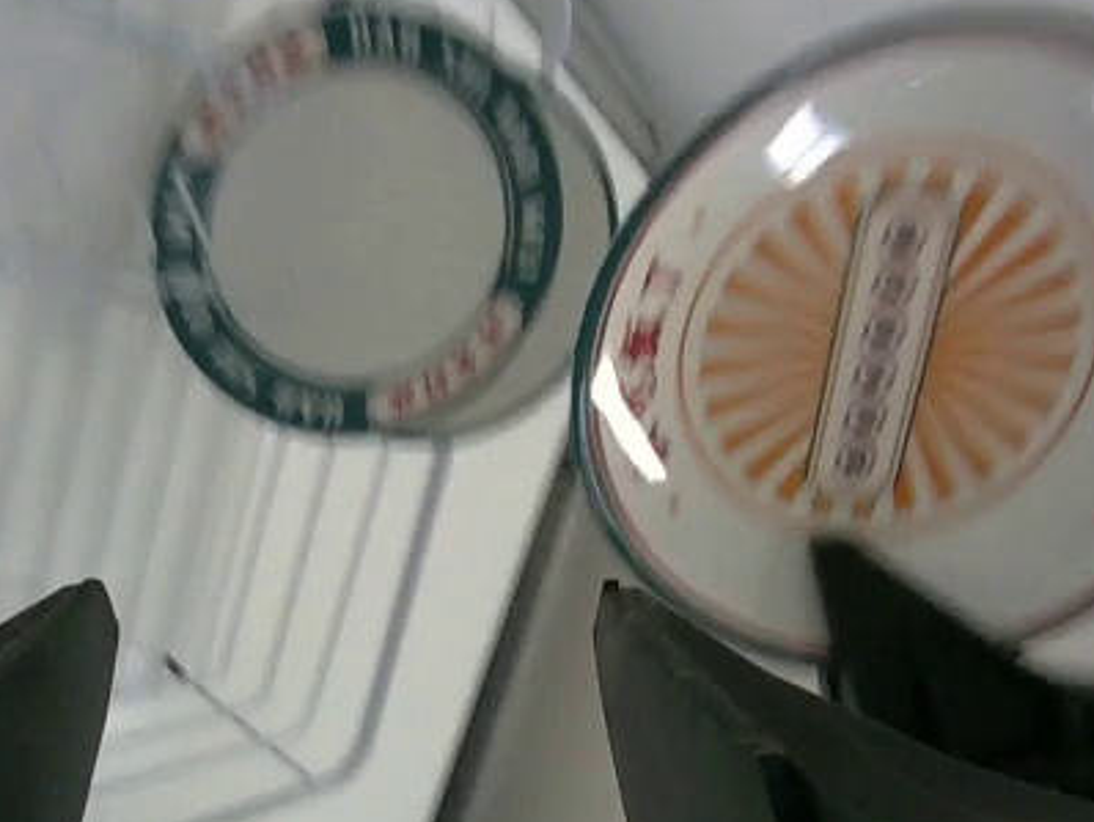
### Suppose the image were accidentally flipped left-to-right. On which side of centre would the blue-rimmed plate @ x=361, y=202 then be, right or left?
Right

### Going by the picture, should the blue-rimmed plate @ x=361, y=202 be shifted left or right to make it less off-centre?
Right

